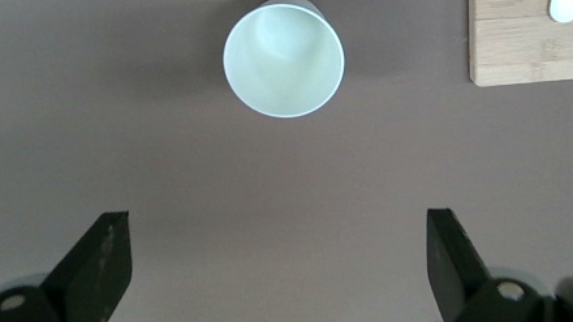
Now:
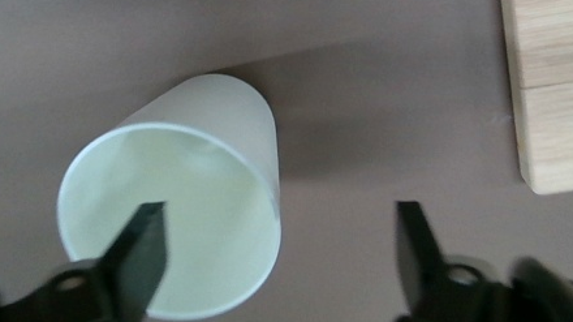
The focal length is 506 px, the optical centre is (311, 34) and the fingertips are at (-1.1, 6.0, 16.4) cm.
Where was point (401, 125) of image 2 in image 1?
[401, 39]
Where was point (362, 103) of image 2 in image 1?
[378, 22]
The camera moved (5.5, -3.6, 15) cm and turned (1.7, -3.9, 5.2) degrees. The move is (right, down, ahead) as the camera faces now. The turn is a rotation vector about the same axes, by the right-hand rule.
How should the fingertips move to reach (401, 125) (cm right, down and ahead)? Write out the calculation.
Match in image 1: (401, 39)
Lens distortion: small
Without the rotation = (401, 39) rotated by (-1.7, 3.9, -5.2) degrees = (438, 44)
Shift in y = 44 - 125 = -81 px
Pixels from centre = 44 - 34 = 10 px
Depth = (focal length * move down - pixels from centre * move ahead) / shift = (506 * (-3.6) - 10 * 15) / (-81) = (-1821.6 - 150) / (-81) = -1971.6 / (-81) = 24.3 cm
Right of the camera = (x - centre x) * depth / focal length = (401 - 311) * 24.3 / 506 = 4.3 cm
Down from the camera = (y - centre y) * depth / focal length = (125 - 34) * 24.3 / 506 = 4.4 cm
Offset = (right, down, depth) - fingertips = (4.3, 4.4, 24.3) - (-1.1, 6.0, 16.4) = (5.4, -1.6, 7.9) cm
Between the fingers? no
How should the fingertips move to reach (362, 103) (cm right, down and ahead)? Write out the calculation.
Match in image 1: (378, 22)
Lens distortion: small
Without the rotation = (378, 22) rotated by (-1.7, 3.9, -5.2) degrees = (413, 29)
Shift in y = 29 - 103 = -74 px
Pixels from centre = 29 - 34 = -5 px
Depth = (focal length * move down - pixels from centre * move ahead) / shift = (506 * (-3.6) - (-5) * 15) / (-74) = (-1821.6 - (-75)) / (-74) = -1746.6 / (-74) = 23.6 cm
Right of the camera = (x - centre x) * depth / focal length = (362 - 311) * 23.6 / 506 = 2.4 cm
Down from the camera = (y - centre y) * depth / focal length = (103 - 34) * 23.6 / 506 = 3.2 cm
Offset = (right, down, depth) - fingertips = (2.4, 3.2, 23.6) - (-1.1, 6.0, 16.4) = (3.5, -2.8, 7.2) cm
Between the fingers? no
